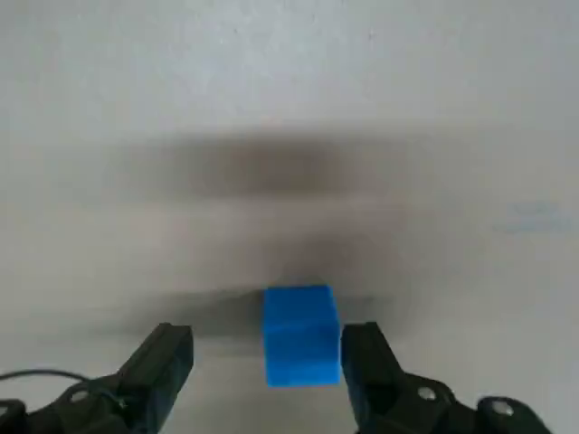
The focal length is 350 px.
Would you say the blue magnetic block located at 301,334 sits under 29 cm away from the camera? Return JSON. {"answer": true}
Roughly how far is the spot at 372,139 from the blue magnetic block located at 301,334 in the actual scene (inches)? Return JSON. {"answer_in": 4}
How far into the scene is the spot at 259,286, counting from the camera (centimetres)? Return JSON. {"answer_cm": 19}
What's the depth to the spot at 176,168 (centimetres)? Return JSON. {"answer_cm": 17}
